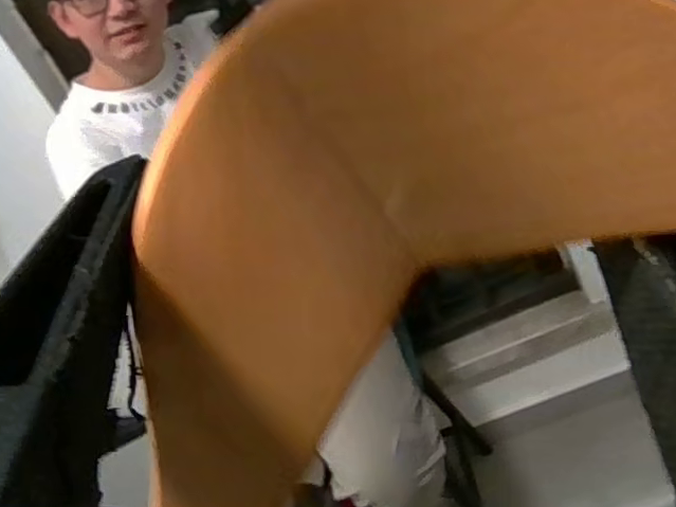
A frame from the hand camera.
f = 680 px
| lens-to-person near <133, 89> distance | 1.17 metres. |
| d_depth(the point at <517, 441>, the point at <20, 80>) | 0.37 metres. |
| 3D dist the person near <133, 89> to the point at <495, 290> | 0.99 metres. |
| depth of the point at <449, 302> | 1.73 metres. |
